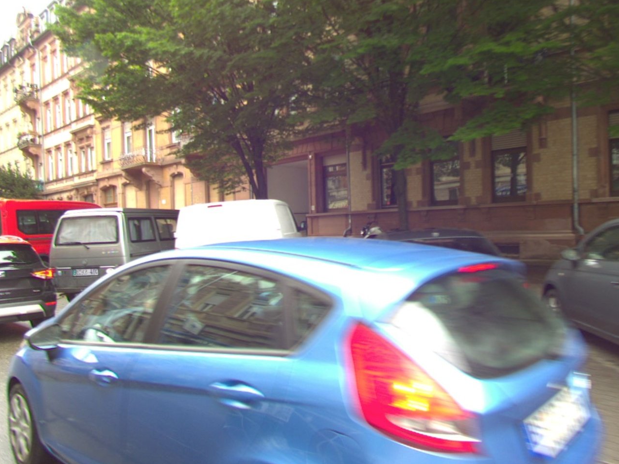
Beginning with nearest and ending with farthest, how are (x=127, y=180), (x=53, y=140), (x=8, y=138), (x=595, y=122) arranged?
(x=595, y=122)
(x=127, y=180)
(x=53, y=140)
(x=8, y=138)

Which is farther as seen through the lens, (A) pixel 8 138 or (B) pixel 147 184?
(A) pixel 8 138

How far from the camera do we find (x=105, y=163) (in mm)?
31069

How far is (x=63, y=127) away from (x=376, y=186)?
28.3 meters

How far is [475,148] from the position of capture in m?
13.8

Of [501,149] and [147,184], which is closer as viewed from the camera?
[501,149]

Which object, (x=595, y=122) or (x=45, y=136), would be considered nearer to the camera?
(x=595, y=122)

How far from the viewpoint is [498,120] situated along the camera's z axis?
26.7 ft

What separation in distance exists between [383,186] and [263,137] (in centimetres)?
492

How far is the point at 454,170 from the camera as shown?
17.3 meters

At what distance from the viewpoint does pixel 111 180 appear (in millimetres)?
30686

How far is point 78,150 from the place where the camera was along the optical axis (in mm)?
34028

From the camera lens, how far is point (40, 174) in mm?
40524

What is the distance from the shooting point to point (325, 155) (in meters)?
18.2

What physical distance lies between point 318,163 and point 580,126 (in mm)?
9177

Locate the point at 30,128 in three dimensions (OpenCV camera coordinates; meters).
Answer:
(-22.79, -8.28, 40.56)

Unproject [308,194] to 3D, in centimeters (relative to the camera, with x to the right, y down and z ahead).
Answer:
(-5, -171, 2283)

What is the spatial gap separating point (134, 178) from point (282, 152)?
44.9 feet

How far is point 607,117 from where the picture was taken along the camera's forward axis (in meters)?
11.7

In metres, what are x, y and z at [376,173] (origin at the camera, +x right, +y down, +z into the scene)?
(2.30, -1.95, 16.45)

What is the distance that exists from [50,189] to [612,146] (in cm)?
3818

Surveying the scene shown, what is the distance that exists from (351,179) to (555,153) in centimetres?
679

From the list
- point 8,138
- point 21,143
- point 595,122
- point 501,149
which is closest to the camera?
point 595,122
